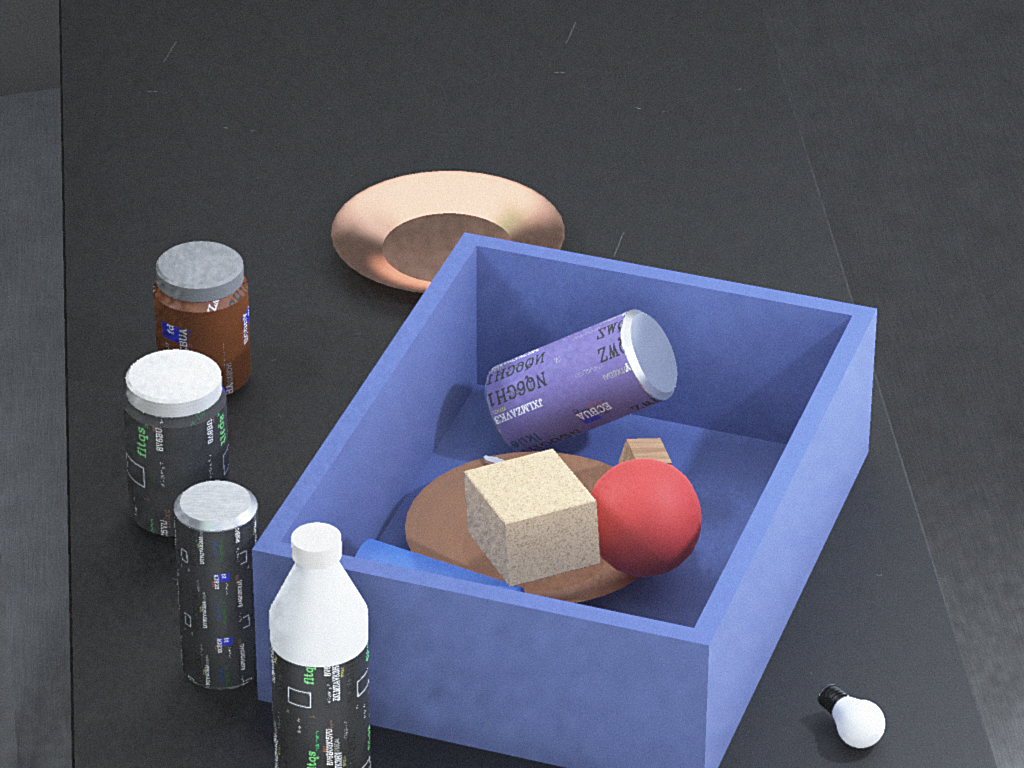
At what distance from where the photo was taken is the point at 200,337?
2.916 meters

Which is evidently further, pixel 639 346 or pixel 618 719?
pixel 639 346

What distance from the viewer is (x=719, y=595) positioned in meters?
2.564

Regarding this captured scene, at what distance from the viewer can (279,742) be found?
8.419 ft

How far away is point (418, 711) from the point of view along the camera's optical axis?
2629mm

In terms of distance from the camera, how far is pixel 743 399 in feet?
9.503

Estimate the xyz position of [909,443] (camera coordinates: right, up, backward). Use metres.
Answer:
(0.436, -0.065, -4.538)

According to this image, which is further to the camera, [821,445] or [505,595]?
[821,445]

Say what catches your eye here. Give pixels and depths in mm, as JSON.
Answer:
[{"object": "jar", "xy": [205, 307], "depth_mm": 2906}, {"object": "plate", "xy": [432, 220], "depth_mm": 3150}]

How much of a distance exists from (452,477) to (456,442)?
73mm

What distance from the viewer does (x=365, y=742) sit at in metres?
2.570

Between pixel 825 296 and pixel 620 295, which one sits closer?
pixel 620 295

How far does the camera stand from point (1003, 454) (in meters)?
4.521

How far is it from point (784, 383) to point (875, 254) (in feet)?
6.572

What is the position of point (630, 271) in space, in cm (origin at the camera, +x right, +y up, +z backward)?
(8.2, 7.8, -287.4)

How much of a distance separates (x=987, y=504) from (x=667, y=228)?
1375 mm

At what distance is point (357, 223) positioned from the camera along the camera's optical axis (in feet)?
10.262

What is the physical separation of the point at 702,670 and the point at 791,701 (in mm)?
152
